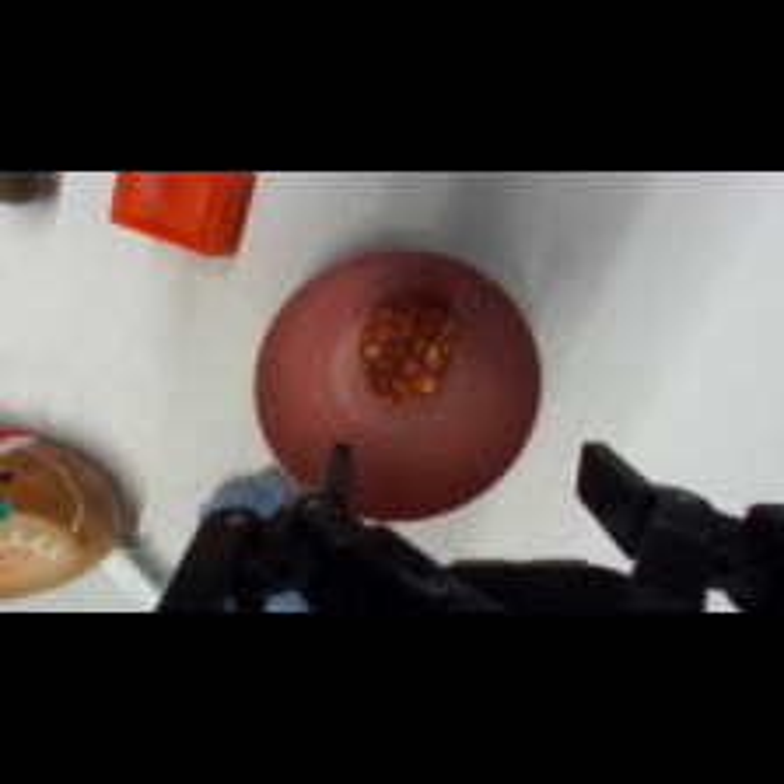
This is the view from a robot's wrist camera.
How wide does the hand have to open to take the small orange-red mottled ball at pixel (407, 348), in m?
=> 0.062 m, roughly.
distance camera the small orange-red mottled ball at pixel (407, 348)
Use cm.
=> Roughly 28.2 cm.
